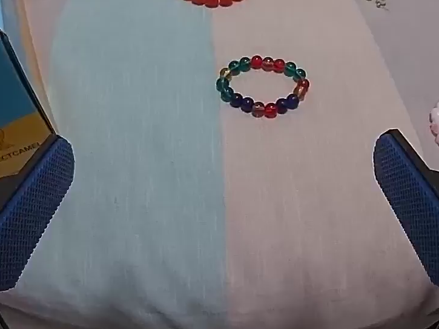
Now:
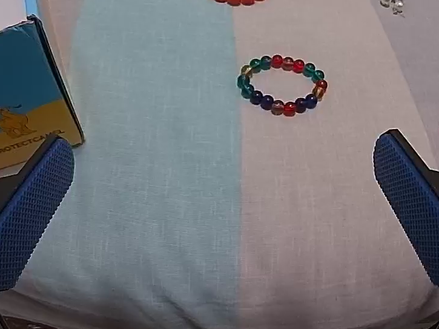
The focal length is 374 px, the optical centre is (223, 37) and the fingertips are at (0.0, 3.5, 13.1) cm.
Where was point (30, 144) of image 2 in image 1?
[11, 157]
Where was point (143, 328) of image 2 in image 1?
out of view
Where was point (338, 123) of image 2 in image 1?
[322, 124]
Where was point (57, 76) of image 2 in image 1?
[29, 90]
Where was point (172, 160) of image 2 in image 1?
[153, 173]
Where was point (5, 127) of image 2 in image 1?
out of view
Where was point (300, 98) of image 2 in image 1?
[281, 98]
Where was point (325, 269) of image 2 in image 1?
[315, 276]
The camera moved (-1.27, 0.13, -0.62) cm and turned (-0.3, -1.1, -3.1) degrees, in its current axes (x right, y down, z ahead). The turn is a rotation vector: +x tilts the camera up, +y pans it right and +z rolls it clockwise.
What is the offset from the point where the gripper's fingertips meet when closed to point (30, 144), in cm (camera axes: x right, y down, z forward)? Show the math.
Same point in image 1: (11, 157)
Lens distortion: too large to triangulate
Estimated depth ≈ 22.3 cm
Right of the camera ≈ -13.2 cm
Down from the camera ≈ 7.3 cm
From the fingertips = (right, down, depth) - fingertips = (-13.2, 7.3, 22.3) - (0.0, 3.5, 13.1) = (-13.2, 3.8, 9.2) cm
Between the fingers? no
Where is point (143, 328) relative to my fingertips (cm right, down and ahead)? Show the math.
Same point in image 1: out of view, so can't triangulate
Estimated depth ≈ 19.8 cm
Right of the camera ≈ -5.6 cm
Down from the camera ≈ 20.4 cm
From the fingertips = (right, down, depth) - fingertips = (-5.6, 20.4, 19.8) - (0.0, 3.5, 13.1) = (-5.6, 16.9, 6.7) cm
Between the fingers? no
